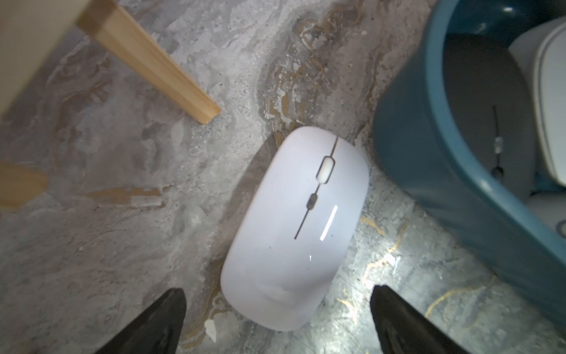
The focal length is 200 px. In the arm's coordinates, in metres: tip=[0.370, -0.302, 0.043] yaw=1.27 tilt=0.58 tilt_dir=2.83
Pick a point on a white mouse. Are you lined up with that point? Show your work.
White mouse: pixel (286, 256)
Spot straight below the gripper: (278, 289)
Error right in the picture ≈ 0.004 m
Error up in the picture ≈ 0.015 m
Picture right, in the arm's axes = (cos(yaw), sin(yaw)) = (cos(1.27), sin(1.27)) = (0.296, 0.955)
Picture up, in the arm's axes = (-sin(yaw), cos(yaw)) = (-0.955, 0.296)
Move = error right × picture right + error up × picture up = 0.004 × (0.296, 0.955) + 0.015 × (-0.955, 0.296) = (-0.013, 0.008) m
Target = tip + move = (0.370, -0.302) + (-0.013, 0.008) = (0.357, -0.294) m
Length of the move = √((-0.013)² + 0.008²) = 0.015 m
Lined up (within 0.02 m)? 0.015 < 0.02, so yes
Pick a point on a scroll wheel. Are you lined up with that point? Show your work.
Scroll wheel: pixel (323, 175)
Spot straight below the gripper: (278, 289)
Error right in the picture ≈ 0.023 m
Error up in the picture ≈ 0.053 m
Picture right, in the arm's axes = (cos(yaw), sin(yaw)) = (cos(1.27), sin(1.27)) = (0.296, 0.955)
Picture up, in the arm's axes = (-sin(yaw), cos(yaw)) = (-0.955, 0.296)
Move = error right × picture right + error up × picture up = 0.023 × (0.296, 0.955) + 0.053 × (-0.955, 0.296) = (-0.044, 0.038) m
Target = tip + move = (0.370, -0.302) + (-0.044, 0.038) = (0.326, -0.264) m
Length of the move = √((-0.044)² + 0.038²) = 0.058 m
Lined up (within 0.02 m)? 0.058 ≥ 0.02, so no
